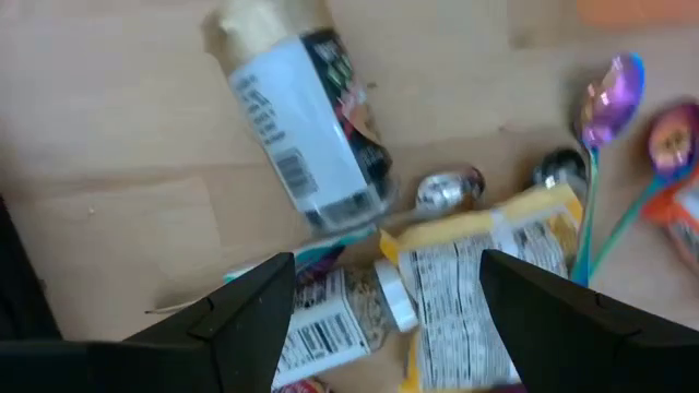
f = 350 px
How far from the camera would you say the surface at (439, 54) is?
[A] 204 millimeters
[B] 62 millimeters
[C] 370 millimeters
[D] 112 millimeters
A

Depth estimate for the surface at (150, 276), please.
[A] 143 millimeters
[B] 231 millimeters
B

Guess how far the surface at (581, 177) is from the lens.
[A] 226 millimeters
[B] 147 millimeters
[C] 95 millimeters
A

